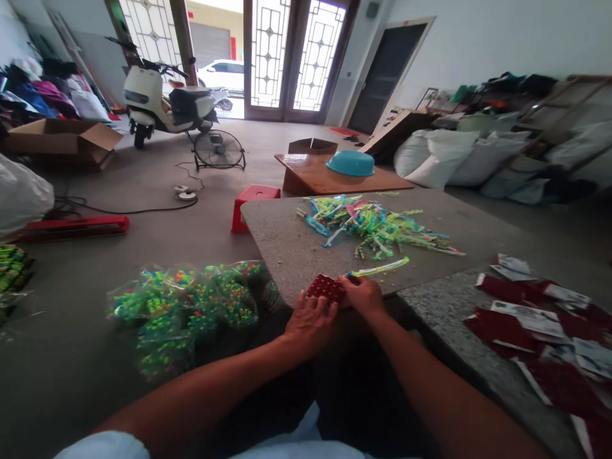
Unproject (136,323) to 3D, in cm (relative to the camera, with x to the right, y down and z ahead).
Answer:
(-59.1, 43.3, 64.0)

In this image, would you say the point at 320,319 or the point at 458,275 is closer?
the point at 320,319

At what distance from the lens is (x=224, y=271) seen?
0.855 meters

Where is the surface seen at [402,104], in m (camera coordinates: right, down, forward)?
(2.612, -4.556, 5.920)

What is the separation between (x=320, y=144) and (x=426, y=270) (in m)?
1.653

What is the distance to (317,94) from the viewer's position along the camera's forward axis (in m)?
4.798

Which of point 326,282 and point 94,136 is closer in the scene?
point 326,282

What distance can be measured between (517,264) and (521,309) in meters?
0.305

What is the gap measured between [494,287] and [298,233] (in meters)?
0.659

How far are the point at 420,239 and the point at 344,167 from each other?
2.660ft

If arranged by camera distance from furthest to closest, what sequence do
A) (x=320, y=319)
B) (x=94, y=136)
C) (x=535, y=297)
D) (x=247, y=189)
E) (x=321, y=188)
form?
(x=94, y=136), (x=247, y=189), (x=321, y=188), (x=535, y=297), (x=320, y=319)

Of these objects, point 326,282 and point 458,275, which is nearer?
point 326,282

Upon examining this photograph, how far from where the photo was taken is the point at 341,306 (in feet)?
1.705

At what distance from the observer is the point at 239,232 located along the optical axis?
1.309 metres

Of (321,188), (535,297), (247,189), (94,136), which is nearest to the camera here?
(535,297)

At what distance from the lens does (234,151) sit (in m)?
2.029

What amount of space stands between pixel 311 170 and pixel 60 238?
148.9 centimetres

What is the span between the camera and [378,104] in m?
4.848

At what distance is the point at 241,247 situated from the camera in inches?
48.61

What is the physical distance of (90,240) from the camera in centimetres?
103.7

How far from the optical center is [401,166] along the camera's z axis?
2.916 meters

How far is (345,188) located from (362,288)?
866 millimetres

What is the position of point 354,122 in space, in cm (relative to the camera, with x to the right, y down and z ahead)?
(124.1, -376.6, 558.2)
